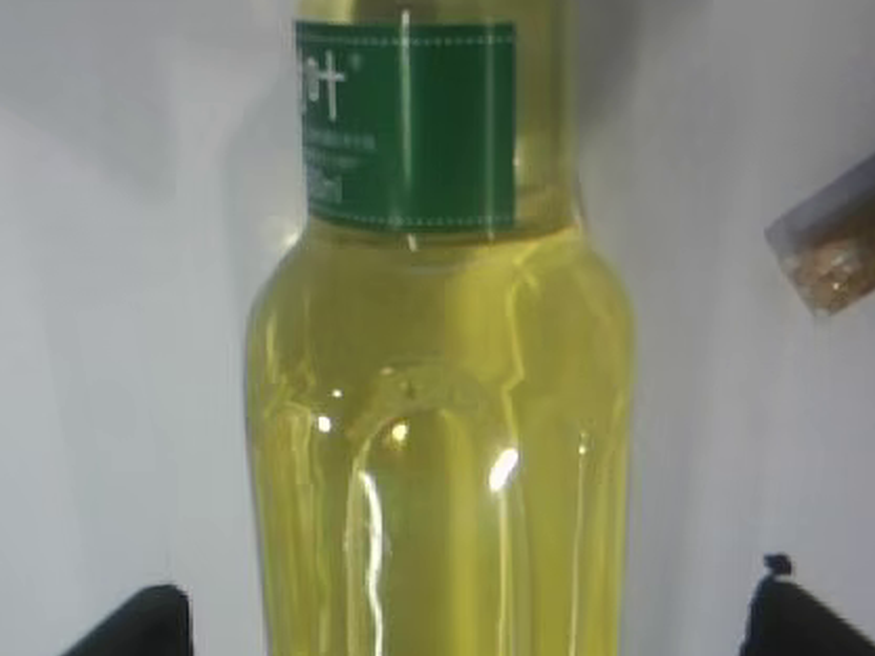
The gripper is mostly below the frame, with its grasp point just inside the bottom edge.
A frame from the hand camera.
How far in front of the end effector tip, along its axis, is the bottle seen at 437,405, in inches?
1.3
